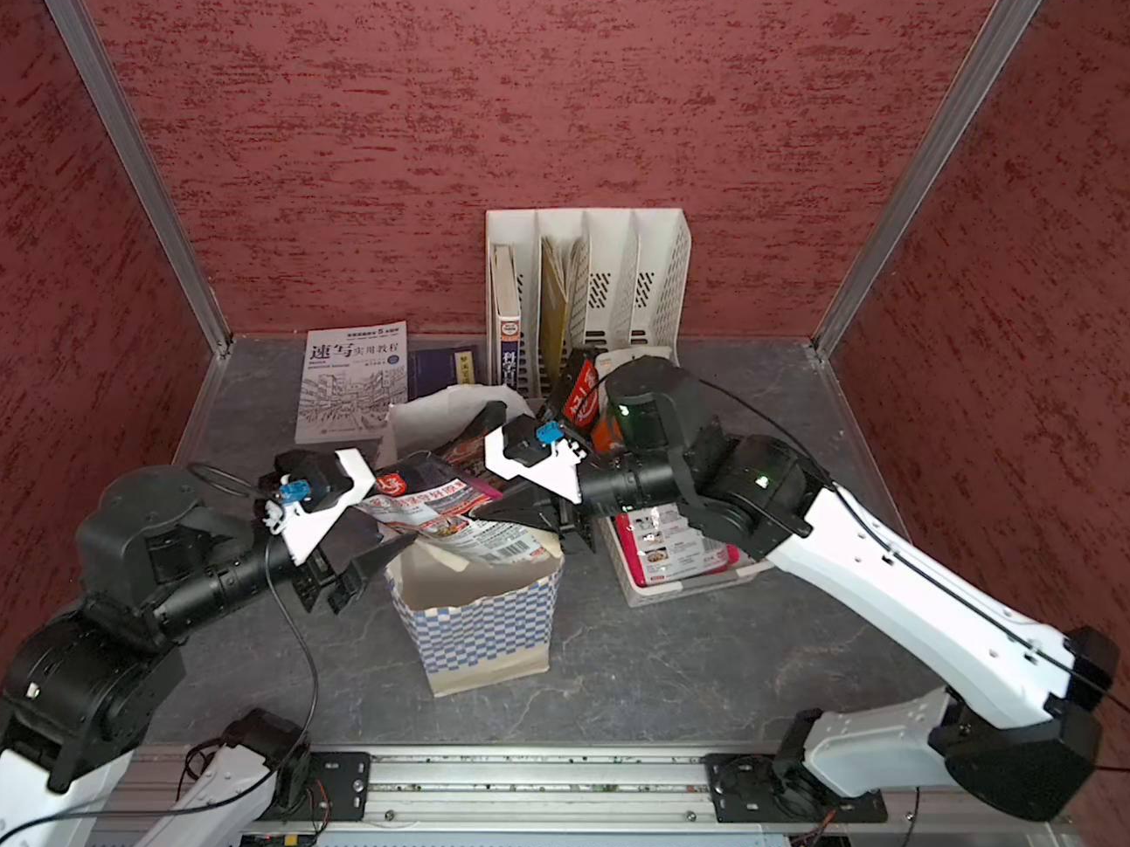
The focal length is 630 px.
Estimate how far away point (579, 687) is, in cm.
83.3
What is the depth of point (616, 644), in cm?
86.7
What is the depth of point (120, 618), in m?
0.403
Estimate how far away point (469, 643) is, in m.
0.705
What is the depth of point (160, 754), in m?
0.786
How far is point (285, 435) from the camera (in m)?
1.093
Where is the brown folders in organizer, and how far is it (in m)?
(563, 286), 0.986 m
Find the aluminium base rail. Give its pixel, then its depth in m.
(440, 793), 0.764 m
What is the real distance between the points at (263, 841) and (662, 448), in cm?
66.4
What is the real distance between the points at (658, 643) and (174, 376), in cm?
90.8
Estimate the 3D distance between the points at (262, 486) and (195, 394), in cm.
81.5
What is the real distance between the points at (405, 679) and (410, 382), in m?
0.509
